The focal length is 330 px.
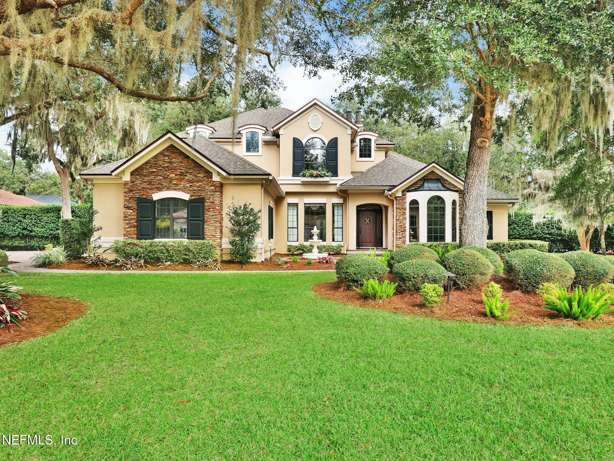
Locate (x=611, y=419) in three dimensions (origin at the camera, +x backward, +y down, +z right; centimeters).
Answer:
(-250, 142, 228)

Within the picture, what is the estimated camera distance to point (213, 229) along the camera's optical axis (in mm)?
11738

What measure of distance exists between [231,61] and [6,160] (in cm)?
4822

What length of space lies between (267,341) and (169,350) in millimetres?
1136

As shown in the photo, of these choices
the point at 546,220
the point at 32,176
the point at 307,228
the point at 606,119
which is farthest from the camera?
the point at 32,176

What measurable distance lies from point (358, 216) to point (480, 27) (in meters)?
9.89

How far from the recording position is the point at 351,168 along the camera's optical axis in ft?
55.6

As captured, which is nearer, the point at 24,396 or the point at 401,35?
the point at 24,396

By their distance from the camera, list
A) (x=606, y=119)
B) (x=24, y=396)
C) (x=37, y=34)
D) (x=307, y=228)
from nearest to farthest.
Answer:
(x=24, y=396), (x=37, y=34), (x=606, y=119), (x=307, y=228)

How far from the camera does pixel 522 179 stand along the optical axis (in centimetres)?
2073

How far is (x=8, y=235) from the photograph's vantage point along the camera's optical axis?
1830cm

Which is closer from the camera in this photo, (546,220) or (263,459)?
(263,459)

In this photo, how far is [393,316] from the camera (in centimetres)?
525

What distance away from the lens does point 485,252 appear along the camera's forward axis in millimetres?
7329

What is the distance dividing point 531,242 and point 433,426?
14.0m

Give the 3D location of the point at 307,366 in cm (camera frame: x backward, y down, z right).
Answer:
(-337, 139, 0)

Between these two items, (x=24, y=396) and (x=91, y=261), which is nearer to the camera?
(x=24, y=396)

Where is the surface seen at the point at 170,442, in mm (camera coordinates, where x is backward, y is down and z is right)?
(-2224, 1429, -920)

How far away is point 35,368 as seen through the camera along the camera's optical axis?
10.9 ft

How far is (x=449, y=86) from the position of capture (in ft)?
32.5

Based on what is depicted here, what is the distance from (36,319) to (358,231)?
1334 cm

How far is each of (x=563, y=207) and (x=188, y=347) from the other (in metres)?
16.2

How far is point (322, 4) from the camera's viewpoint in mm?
6727
